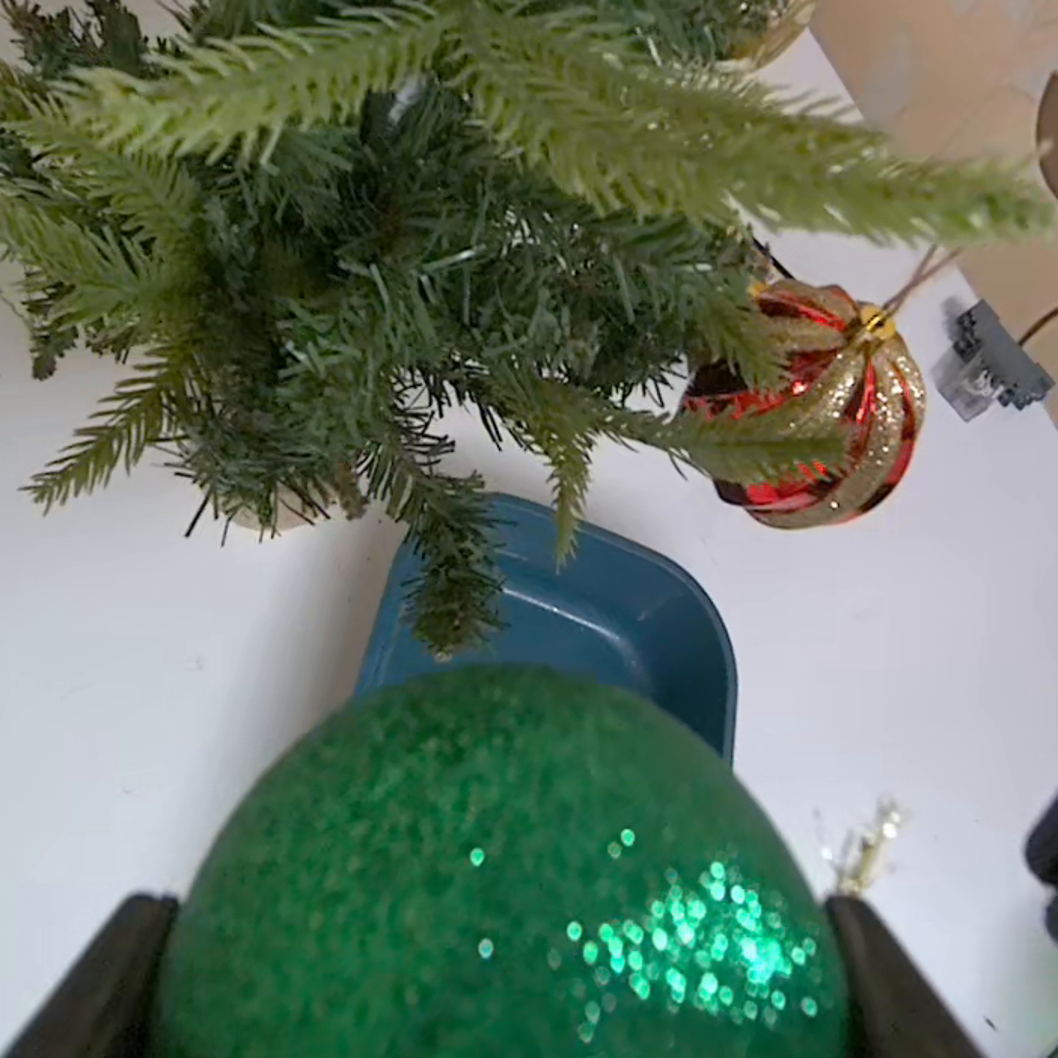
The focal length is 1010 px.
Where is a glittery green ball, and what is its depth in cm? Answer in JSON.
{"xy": [495, 1045], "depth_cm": 6.4}
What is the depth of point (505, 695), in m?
0.082
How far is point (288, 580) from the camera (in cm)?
46.5
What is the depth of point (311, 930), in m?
0.069
